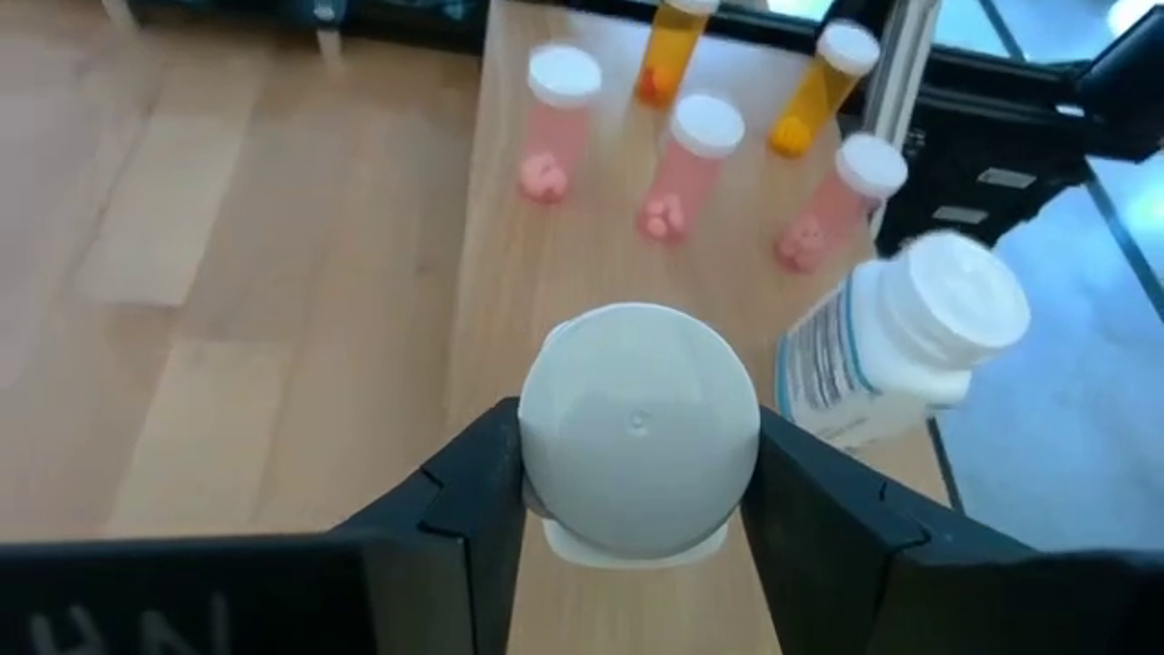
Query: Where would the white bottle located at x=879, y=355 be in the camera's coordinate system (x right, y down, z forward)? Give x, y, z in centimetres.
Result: 9.1, 0.7, 18.2
